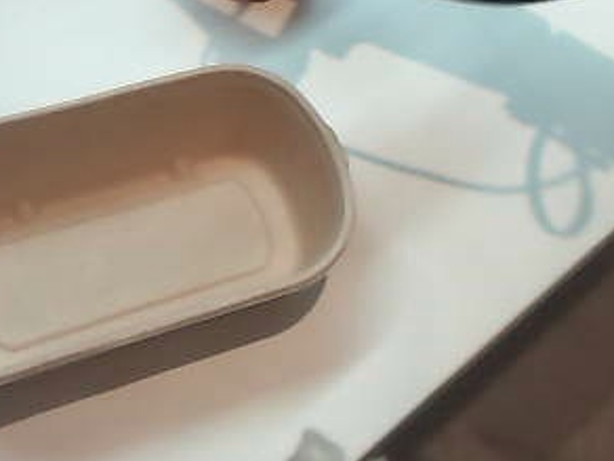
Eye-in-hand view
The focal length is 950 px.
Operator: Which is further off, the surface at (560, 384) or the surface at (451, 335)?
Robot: The surface at (560, 384)
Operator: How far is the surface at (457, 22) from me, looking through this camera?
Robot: 514 mm
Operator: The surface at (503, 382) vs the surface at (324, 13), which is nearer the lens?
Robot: The surface at (324, 13)
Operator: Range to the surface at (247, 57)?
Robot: 490 mm
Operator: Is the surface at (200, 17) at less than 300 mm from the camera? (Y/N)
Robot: N
